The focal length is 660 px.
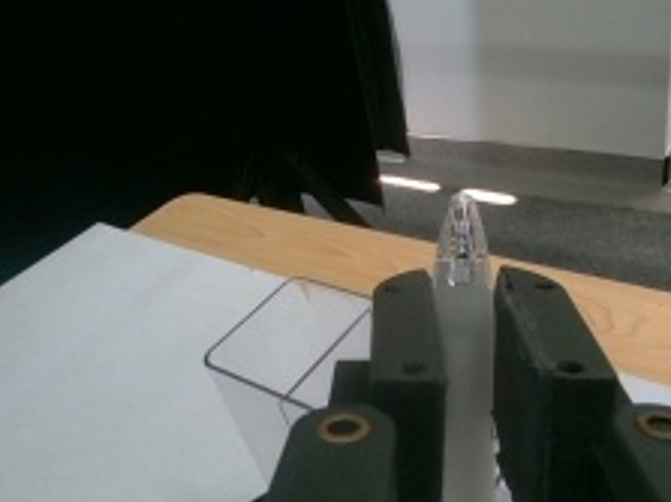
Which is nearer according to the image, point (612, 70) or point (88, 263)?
point (88, 263)

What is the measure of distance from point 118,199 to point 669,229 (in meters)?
1.152

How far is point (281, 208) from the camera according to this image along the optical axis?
1594mm

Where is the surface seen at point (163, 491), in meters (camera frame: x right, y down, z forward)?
(-0.088, 0.126, 0.343)

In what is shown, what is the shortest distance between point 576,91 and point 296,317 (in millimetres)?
1481

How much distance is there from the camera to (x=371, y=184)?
150.6cm

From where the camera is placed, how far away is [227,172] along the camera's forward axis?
1.474 meters

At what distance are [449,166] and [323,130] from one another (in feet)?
1.789

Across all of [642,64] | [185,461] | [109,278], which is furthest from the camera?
[642,64]

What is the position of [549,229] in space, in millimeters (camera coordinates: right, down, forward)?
(507, -50, 1508)

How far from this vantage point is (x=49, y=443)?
39.5cm

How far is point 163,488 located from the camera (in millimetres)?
344

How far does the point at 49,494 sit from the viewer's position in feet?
1.183

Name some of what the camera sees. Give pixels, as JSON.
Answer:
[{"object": "clear pen", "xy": [461, 365]}]

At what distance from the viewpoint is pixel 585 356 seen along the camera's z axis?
0.076m

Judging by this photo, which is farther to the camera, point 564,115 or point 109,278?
point 564,115

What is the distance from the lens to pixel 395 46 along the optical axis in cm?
175.3

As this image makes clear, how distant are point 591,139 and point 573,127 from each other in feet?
0.181
